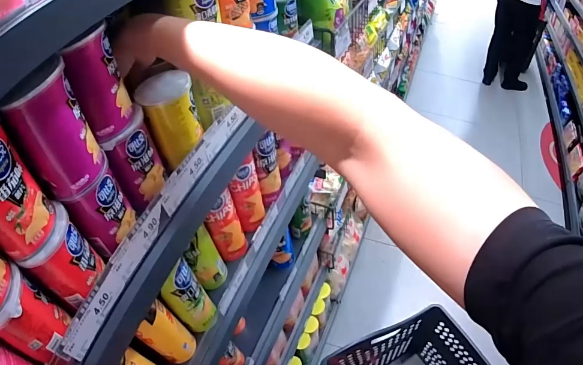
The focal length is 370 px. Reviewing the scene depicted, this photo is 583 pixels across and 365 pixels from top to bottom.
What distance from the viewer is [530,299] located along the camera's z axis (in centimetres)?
16.4

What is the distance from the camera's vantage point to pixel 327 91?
0.260 meters

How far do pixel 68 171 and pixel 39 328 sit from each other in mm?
144

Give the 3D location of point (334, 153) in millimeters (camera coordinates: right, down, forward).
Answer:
(32, -22, 278)

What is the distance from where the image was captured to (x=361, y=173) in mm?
255

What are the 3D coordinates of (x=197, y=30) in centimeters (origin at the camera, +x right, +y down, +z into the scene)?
(-8.8, -13.6, 30.7)

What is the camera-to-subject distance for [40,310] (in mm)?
260

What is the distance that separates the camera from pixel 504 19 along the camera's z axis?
228.3 centimetres

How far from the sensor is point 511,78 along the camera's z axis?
8.868 ft

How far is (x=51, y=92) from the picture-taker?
0.800 ft

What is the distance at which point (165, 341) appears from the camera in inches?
19.25

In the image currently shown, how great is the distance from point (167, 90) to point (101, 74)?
0.342ft

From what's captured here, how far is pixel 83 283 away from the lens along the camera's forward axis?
305 mm

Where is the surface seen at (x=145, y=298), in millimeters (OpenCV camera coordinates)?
(-166, 127, 376)
